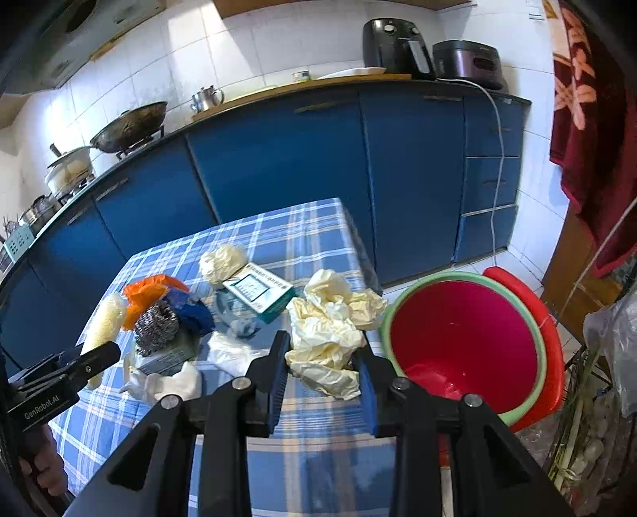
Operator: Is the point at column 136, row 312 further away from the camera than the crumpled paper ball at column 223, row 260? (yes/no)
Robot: No.
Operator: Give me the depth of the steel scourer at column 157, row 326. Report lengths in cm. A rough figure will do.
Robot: The depth is 20 cm.
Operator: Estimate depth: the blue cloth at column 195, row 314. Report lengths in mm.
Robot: It's about 251 mm away.
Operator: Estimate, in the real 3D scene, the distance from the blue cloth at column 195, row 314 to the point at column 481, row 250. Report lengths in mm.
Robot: Around 1157 mm, point to point.
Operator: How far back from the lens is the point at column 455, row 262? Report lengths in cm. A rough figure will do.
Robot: The point at column 455, row 262 sits about 98 cm away.
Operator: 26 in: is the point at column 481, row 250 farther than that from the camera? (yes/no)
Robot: Yes.
